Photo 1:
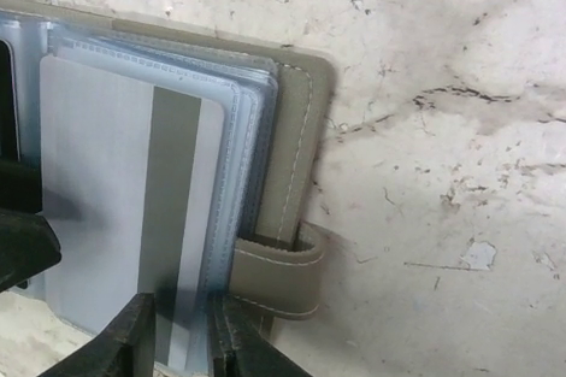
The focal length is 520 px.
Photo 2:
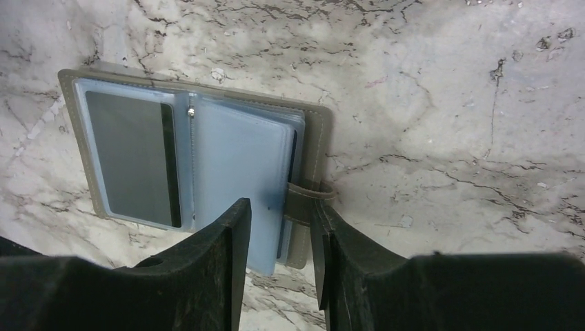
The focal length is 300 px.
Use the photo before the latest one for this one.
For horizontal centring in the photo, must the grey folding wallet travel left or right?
right

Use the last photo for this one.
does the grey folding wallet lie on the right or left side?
left

